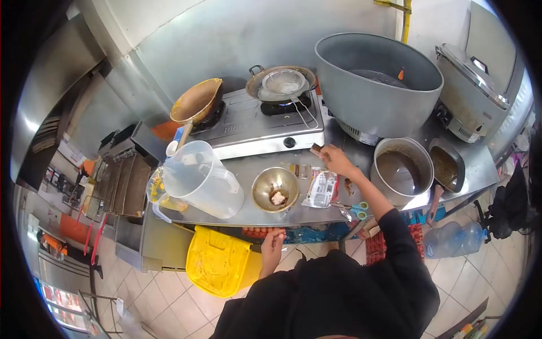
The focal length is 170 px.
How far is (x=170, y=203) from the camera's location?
2.029ft

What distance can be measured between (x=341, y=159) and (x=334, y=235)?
844 mm

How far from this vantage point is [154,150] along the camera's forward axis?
828 mm

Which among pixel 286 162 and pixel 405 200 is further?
pixel 286 162

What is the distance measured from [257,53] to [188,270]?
1350 millimetres

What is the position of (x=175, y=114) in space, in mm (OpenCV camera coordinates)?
(-518, -286, 742)

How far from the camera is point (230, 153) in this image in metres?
0.728

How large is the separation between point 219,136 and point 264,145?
20.8 centimetres

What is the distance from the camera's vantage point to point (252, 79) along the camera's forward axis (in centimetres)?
68.5

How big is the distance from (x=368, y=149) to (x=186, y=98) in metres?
0.906

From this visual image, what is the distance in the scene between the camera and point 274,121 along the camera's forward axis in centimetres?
67.7

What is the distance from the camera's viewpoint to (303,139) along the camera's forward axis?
64.7 centimetres

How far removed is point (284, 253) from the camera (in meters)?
1.249

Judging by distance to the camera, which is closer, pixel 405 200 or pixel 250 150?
pixel 405 200

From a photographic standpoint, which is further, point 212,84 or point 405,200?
point 212,84

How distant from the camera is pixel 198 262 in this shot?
88.1 cm

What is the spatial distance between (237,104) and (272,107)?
202mm

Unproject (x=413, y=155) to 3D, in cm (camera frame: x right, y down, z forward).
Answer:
(49.9, -5.3, 49.3)

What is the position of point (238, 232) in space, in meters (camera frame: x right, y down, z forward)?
(-0.282, 0.458, 1.204)

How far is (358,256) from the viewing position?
1.079m

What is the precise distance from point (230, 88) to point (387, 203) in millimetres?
929
